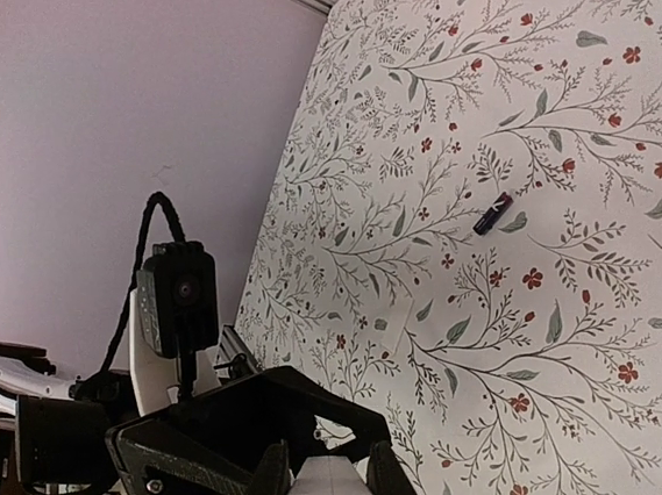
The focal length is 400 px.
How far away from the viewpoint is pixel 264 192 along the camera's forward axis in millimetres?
798

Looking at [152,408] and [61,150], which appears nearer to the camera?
[152,408]

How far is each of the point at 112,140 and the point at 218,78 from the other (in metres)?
0.234

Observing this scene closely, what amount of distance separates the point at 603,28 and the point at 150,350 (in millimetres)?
403

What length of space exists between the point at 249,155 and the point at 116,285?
0.366 metres

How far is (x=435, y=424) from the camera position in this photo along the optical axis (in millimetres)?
324

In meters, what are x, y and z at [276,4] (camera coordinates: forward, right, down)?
(0.727, -0.113, -0.515)

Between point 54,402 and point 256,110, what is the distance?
675 millimetres

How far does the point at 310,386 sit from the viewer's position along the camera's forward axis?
0.614 ft

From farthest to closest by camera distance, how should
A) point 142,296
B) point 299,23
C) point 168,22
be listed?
1. point 299,23
2. point 168,22
3. point 142,296

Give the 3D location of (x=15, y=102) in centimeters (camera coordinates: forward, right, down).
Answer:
(52.2, -56.1, -26.4)

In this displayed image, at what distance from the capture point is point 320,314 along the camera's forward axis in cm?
52.2

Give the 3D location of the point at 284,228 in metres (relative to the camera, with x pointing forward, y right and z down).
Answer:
(0.669, -0.079, -0.032)

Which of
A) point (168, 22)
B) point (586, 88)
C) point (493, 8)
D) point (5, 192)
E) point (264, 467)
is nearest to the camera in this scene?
point (264, 467)

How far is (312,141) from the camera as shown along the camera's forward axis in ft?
2.145

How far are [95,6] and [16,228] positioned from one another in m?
0.436

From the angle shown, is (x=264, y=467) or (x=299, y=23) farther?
(x=299, y=23)

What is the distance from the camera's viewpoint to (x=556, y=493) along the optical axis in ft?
0.700

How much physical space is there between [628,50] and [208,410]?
1.246 ft

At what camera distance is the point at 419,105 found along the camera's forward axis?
0.436 meters

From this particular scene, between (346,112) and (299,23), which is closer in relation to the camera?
(346,112)

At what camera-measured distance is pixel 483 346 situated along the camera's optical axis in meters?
0.305

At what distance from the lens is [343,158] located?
0.555m
